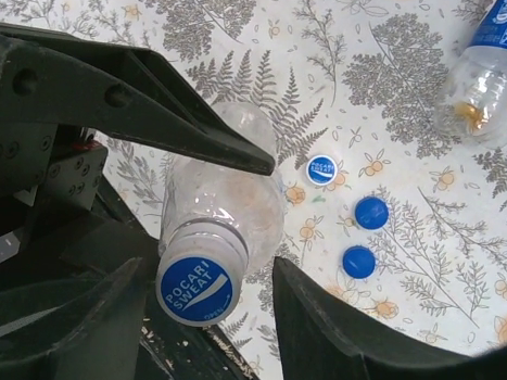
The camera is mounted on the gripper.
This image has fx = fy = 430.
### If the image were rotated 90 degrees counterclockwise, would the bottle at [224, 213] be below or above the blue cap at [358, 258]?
below

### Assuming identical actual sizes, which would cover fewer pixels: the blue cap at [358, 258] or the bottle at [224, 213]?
the blue cap

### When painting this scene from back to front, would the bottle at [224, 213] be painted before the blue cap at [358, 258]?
no

